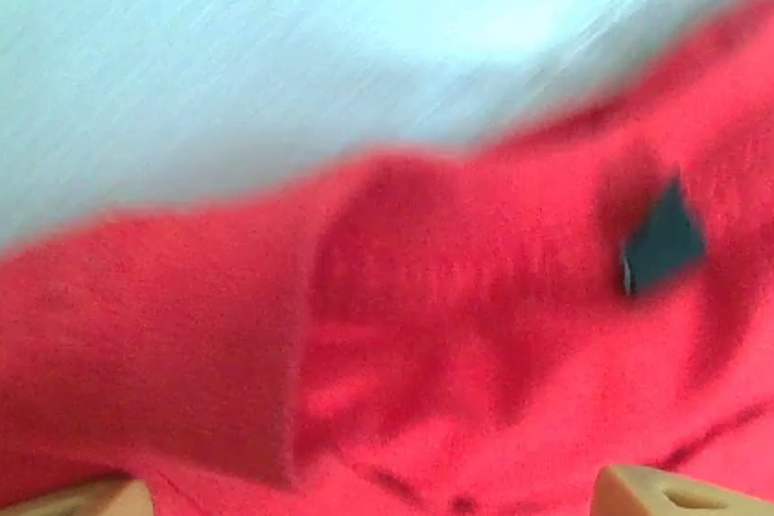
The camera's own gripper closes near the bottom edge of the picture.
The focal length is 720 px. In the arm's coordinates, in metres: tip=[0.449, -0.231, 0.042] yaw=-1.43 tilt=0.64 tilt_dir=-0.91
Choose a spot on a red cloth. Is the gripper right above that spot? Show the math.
Red cloth: at (369, 376)
Going straight down, the gripper lands at: (305, 453)
Error right in the picture ≈ 0.010 m
Error up in the picture ≈ 0.010 m
Picture right, in the arm's axes = (cos(yaw), sin(yaw)) = (cos(-1.43), sin(-1.43)) = (0.140, -0.990)
Picture up, in the arm's axes = (-sin(yaw), cos(yaw)) = (0.990, 0.140)
Move = error right × picture right + error up × picture up = 0.010 × (0.140, -0.990) + 0.010 × (0.990, 0.140) = (0.011, -0.009) m
Goal = tip + move = (0.449, -0.231) + (0.011, -0.009) = (0.460, -0.240) m
Length of the move = √(0.011² + (-0.009)²) = 0.014 m
Lined up (within 0.02 m)? 0.014 < 0.02, so yes
